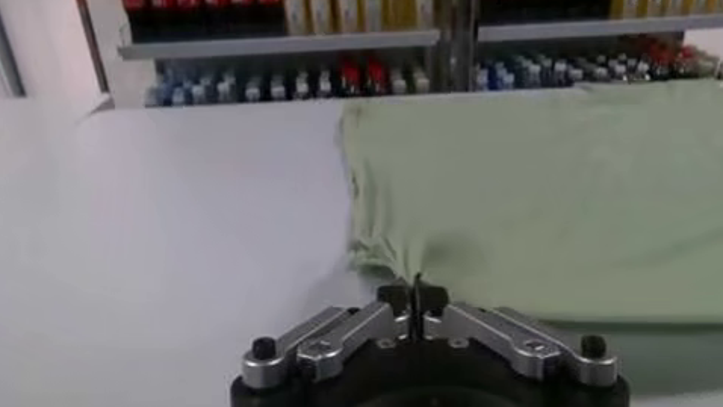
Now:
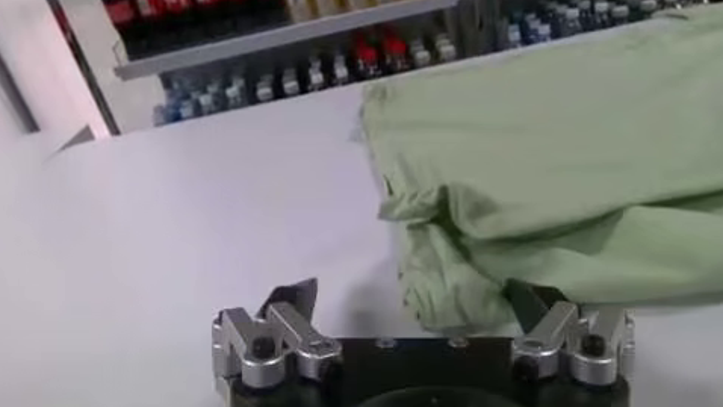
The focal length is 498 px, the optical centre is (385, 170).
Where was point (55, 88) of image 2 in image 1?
[47, 55]
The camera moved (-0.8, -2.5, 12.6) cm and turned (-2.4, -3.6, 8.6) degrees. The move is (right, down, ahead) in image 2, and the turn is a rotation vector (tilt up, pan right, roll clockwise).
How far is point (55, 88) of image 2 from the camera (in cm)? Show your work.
Same point in image 1: (47, 55)
Lens distortion: small
With the camera's turn undone = (47, 55) rotated by (2.4, 3.6, -8.6) degrees = (74, 86)
Shift in x = 74 - 55 = 19 px
Pixels from centre = 74 - 385 = -311 px
Depth = (focal length * move right - pixels from centre * move ahead) / shift = (498 * (-0.8) - (-311) * 12.6) / 19 = (-398.4 - (-3918.6)) / 19 = 3520.2 / 19 = 185.3 cm
